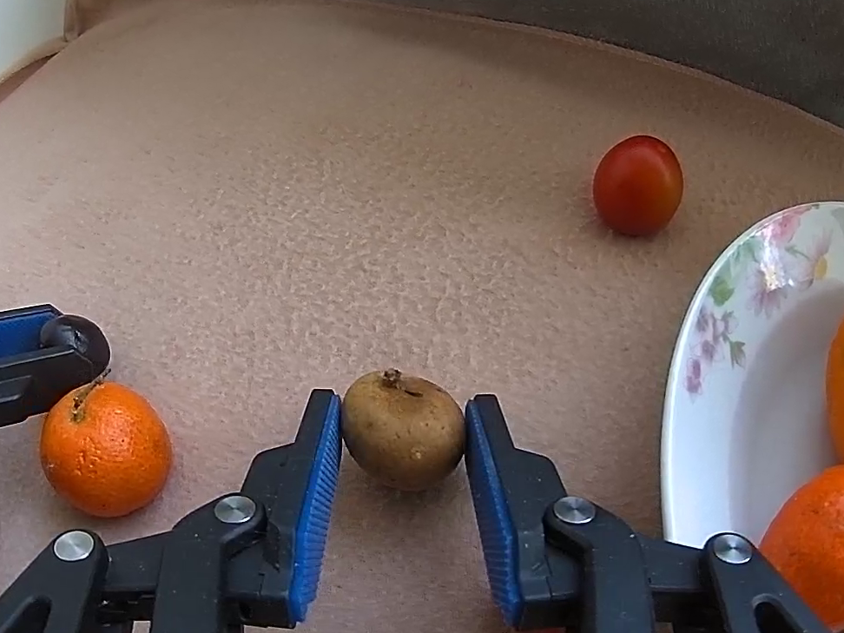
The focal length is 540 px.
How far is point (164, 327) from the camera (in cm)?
16.3
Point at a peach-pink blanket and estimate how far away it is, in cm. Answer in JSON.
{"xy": [307, 177], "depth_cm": 19.8}
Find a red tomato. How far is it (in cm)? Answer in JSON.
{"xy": [639, 186], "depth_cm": 15.3}
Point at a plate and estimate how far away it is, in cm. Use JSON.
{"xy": [741, 333], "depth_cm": 11.8}
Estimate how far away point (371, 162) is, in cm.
19.9
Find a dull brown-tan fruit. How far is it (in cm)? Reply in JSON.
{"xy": [405, 431], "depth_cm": 10.9}
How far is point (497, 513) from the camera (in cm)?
8.2
